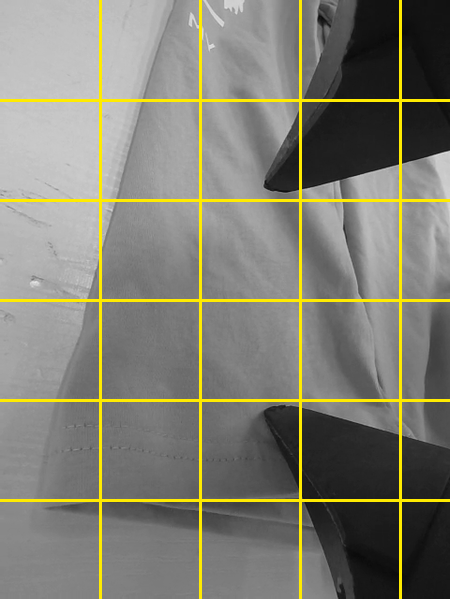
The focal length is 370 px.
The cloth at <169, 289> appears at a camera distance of 5.7 inches.
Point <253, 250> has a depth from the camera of 6.7 inches.
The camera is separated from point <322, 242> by 7.4 inches.
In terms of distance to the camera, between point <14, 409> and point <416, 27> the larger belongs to point <14, 409>.
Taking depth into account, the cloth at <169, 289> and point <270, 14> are 8.7 inches apart.
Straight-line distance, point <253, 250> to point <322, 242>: 1.6 inches.
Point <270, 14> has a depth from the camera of 9.7 inches.
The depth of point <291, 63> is 9.4 inches.
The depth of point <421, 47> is 2.6 inches.
